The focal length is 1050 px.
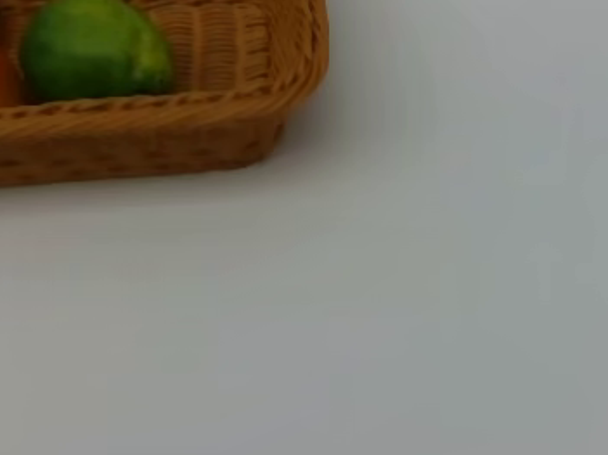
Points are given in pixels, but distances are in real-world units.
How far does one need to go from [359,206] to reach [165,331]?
121 mm

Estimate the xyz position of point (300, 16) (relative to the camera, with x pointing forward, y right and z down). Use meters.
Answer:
(0.572, -0.002, -0.114)

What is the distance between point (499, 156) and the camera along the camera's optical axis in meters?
0.57

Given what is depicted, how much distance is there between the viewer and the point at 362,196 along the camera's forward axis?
0.55 metres

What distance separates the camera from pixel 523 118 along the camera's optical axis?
1.922 ft

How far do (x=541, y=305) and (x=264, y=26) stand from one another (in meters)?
0.27

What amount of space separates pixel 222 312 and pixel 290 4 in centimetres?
19.9

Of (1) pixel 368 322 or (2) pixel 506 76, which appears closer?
(1) pixel 368 322

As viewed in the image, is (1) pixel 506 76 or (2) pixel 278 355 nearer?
(2) pixel 278 355

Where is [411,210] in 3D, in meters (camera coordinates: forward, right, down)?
(0.541, 0.055, -0.009)

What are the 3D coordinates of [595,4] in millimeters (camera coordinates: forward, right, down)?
(657, 181, -139)

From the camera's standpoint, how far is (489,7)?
662 mm

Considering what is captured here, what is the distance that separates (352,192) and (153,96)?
12.0 centimetres

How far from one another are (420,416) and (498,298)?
0.08 m

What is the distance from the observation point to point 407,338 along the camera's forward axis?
1.583 feet

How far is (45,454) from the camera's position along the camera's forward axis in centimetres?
45.2

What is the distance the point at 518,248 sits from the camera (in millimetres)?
518

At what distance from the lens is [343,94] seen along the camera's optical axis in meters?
0.61

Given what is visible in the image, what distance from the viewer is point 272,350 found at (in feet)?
1.58

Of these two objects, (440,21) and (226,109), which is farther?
(440,21)

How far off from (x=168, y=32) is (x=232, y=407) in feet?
0.94
